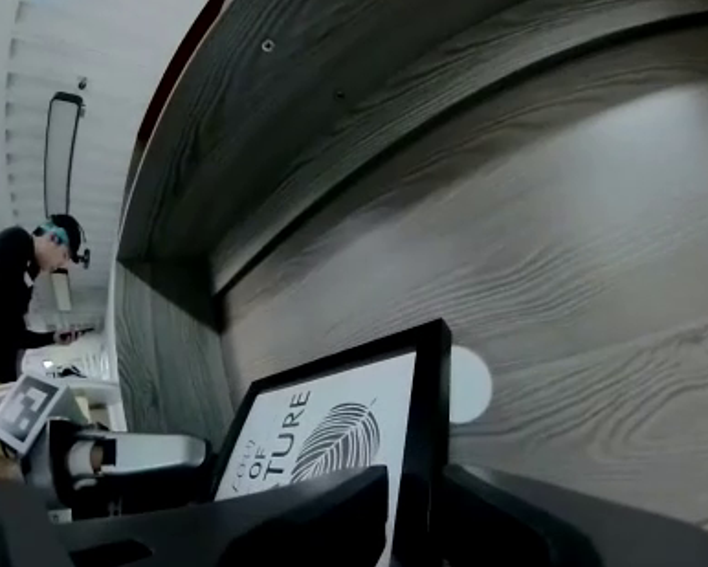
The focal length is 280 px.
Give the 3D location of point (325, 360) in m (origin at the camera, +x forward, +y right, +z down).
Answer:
(0.176, -0.019, 0.049)

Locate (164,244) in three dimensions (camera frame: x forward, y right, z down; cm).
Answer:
(32.0, -23.1, -5.3)

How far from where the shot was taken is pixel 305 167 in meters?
0.242

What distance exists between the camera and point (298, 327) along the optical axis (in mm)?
250

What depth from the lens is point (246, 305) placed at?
1.050 ft

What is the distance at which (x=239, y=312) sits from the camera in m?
0.332

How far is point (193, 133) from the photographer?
0.199m

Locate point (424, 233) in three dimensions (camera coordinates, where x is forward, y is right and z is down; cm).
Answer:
(17.4, 4.4, -3.2)

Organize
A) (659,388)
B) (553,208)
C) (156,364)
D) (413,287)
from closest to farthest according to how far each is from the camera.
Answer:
(659,388) < (553,208) < (413,287) < (156,364)

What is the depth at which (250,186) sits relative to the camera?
0.273 m

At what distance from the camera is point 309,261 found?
248mm

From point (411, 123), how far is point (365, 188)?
57 mm

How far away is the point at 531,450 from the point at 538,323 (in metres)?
0.069

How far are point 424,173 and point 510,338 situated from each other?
11.9 cm

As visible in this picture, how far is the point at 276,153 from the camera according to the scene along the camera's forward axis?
24.2cm

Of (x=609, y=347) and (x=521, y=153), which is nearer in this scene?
(x=609, y=347)

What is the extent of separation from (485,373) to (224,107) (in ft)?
0.818

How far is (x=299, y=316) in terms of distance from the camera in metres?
0.249

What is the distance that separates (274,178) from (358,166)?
0.335 feet

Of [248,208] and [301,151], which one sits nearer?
[301,151]

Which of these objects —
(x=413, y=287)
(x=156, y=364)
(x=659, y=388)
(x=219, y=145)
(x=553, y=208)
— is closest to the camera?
(x=659, y=388)

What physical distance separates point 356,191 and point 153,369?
300 millimetres

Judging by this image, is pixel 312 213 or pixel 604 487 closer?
pixel 604 487
